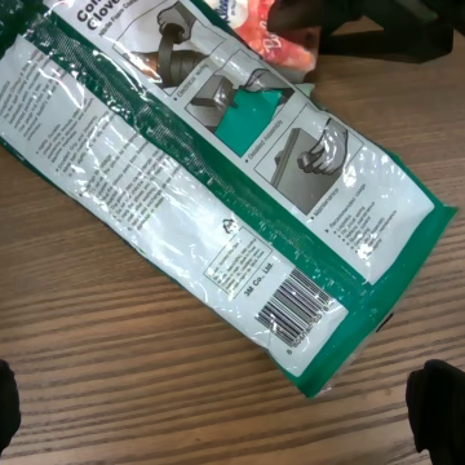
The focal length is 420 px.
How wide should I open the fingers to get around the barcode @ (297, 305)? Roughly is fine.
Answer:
approx. 3 cm
